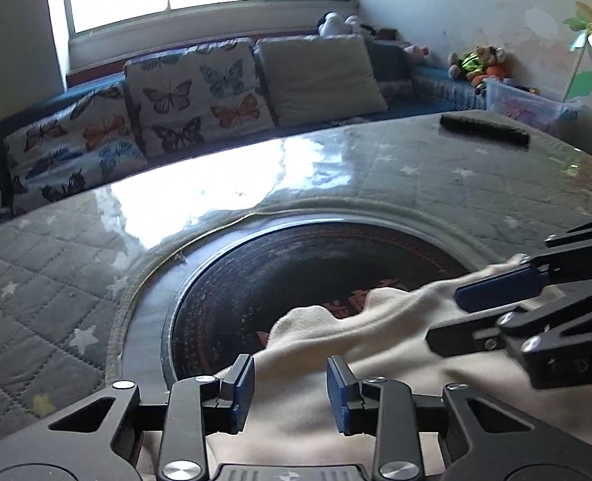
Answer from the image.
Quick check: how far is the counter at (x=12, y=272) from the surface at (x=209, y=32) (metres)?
about 2.326 metres
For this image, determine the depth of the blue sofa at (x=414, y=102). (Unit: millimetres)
about 1923 millimetres
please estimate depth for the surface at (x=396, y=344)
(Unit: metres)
about 0.194 metres
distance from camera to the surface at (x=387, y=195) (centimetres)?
about 36.9 centimetres
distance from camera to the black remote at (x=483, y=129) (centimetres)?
about 55.0 centimetres
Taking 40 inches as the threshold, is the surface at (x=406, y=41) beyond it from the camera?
yes
